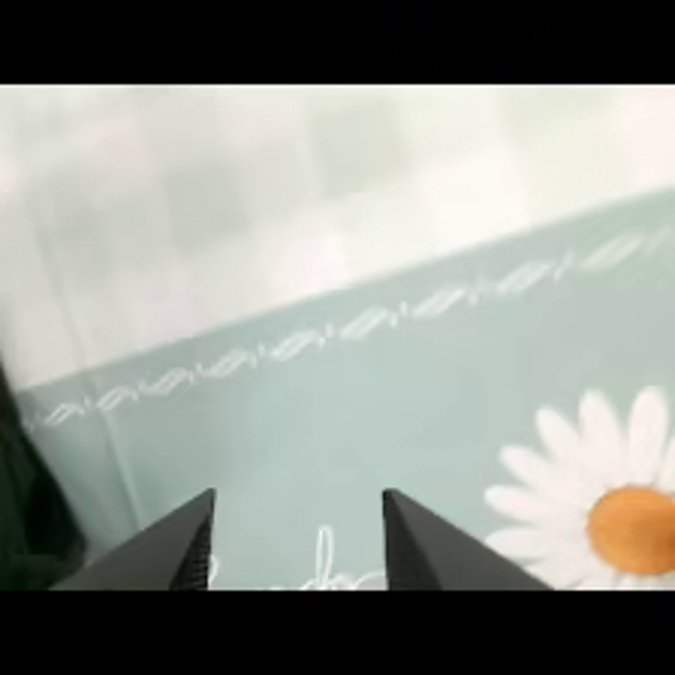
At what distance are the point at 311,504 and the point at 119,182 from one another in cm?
19.1

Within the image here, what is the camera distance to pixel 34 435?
1.283ft

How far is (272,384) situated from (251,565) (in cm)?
9.6

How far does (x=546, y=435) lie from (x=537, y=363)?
0.104 feet

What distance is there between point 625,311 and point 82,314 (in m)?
0.263

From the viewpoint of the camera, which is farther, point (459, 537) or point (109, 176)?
point (109, 176)

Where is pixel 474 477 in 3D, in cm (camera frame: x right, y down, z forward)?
(8.2, 4.6, 31.1)

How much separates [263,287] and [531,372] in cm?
12.9

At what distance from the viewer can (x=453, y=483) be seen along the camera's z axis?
1.034 ft

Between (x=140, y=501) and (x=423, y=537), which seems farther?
(x=140, y=501)

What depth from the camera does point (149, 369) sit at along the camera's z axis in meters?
0.361

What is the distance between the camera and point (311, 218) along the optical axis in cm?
32.7

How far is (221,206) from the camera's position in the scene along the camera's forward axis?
0.338m

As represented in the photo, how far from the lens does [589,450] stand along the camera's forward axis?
0.294 meters

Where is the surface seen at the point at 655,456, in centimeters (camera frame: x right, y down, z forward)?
(14.9, 3.4, 28.5)

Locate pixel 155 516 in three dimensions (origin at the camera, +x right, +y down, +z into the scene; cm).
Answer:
(-7.4, 7.7, 37.3)

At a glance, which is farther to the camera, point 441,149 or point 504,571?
point 441,149

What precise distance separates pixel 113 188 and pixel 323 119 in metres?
0.115

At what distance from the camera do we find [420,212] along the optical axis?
0.310m

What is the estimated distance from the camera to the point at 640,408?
0.285 metres

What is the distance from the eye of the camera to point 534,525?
1.000ft
